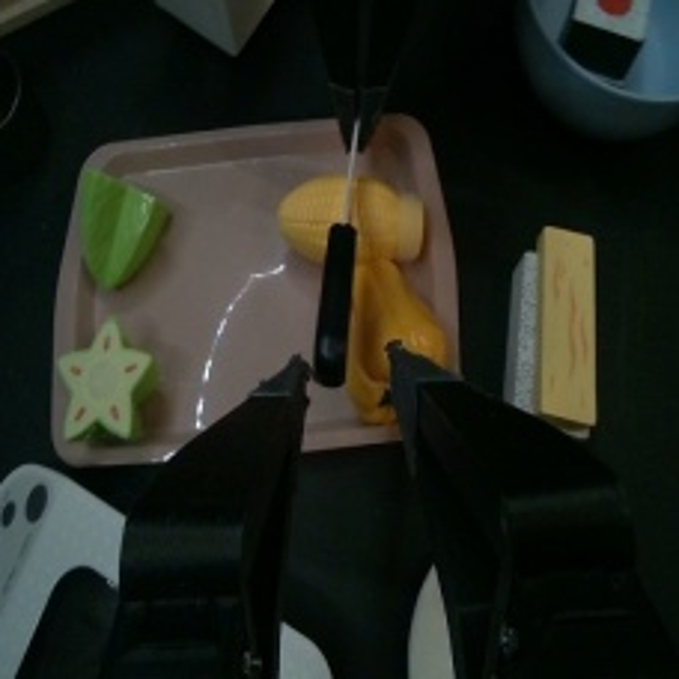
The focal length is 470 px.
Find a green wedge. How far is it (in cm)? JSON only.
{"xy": [117, 224], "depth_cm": 25.0}
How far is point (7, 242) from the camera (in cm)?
28.4
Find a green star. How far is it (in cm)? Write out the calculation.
Position in the image: (99, 379)
Edges: (64, 381), (156, 381)
Span in pixels = 156 − 64 = 92 px
Physical span ≈ 4.3 cm
Depth = focal length × physical span / span in pixels = 470 × 4.3 / 92 = 22.0 cm
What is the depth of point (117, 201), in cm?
24.8
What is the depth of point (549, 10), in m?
0.29
